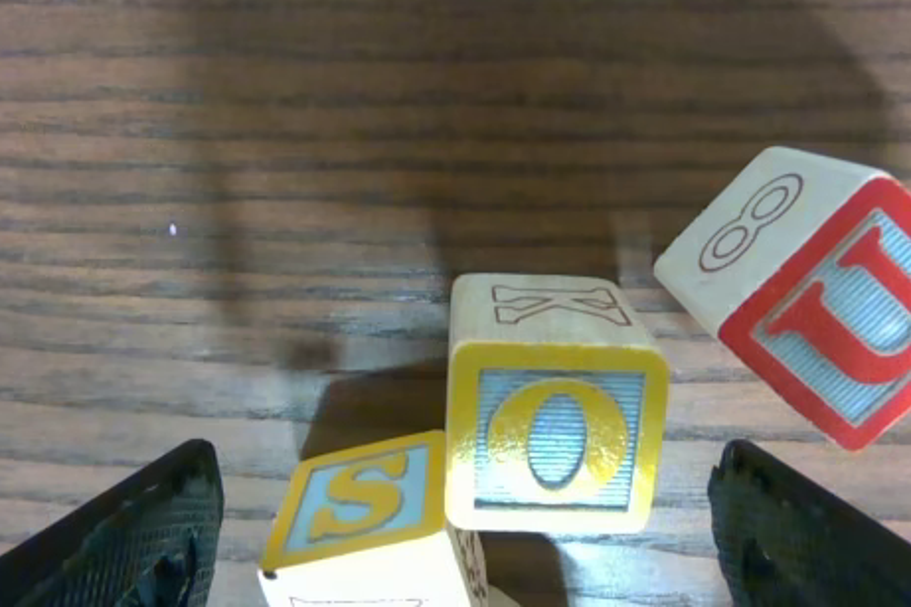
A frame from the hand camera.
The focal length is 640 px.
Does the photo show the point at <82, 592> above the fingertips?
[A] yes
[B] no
[B]
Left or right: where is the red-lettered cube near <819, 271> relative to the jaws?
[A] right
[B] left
[A]
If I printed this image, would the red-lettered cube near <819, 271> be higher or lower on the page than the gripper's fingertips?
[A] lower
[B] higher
[B]
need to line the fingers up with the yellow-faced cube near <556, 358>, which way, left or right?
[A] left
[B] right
[B]
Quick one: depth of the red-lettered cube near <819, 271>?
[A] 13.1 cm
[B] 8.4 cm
[B]
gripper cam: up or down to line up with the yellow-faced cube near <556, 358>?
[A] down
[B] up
[B]
